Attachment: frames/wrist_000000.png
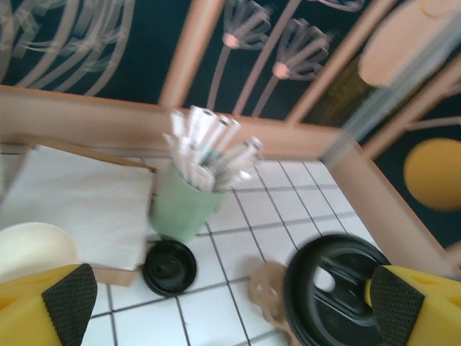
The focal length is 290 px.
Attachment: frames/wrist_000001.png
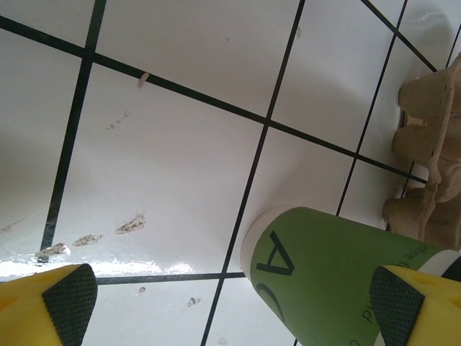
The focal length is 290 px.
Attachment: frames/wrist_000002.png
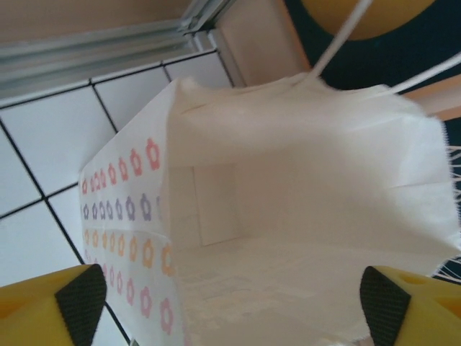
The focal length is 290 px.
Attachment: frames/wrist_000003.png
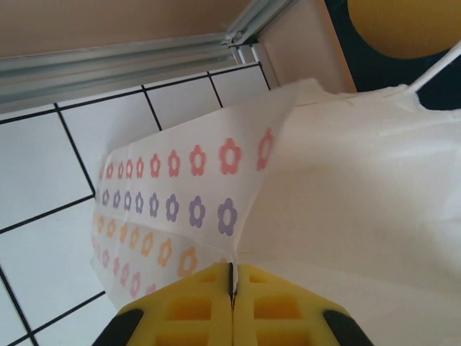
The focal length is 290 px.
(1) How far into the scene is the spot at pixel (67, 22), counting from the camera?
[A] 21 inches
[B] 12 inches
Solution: [B]
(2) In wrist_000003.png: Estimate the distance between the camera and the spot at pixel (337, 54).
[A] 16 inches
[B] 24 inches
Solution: [A]
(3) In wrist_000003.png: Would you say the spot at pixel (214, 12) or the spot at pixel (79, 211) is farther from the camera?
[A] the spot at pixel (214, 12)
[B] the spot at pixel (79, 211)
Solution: [A]
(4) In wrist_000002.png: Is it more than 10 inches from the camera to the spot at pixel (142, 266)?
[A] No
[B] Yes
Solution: [A]
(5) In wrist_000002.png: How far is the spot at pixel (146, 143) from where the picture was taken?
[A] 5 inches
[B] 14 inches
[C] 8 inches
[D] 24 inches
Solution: [A]
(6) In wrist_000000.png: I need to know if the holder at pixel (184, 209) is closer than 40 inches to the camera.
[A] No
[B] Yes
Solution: [B]
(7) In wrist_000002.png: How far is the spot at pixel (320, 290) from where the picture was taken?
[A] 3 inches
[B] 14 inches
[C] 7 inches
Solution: [C]
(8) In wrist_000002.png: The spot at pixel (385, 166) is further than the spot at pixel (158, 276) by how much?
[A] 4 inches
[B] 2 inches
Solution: [A]
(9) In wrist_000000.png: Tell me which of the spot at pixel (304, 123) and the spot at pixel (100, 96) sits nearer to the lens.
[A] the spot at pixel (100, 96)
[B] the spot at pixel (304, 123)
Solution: [A]
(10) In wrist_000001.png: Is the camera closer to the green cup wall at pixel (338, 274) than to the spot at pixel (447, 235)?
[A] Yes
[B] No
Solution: [A]
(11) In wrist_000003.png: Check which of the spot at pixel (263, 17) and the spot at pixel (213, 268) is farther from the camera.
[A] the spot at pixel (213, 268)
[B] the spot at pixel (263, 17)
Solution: [B]
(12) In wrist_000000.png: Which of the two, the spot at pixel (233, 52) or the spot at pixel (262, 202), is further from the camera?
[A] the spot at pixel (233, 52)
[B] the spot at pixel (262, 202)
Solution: [B]
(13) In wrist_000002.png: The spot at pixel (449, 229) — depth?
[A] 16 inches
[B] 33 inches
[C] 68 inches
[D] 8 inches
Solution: [D]
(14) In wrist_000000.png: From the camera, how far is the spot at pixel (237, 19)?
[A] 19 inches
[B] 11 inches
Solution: [A]
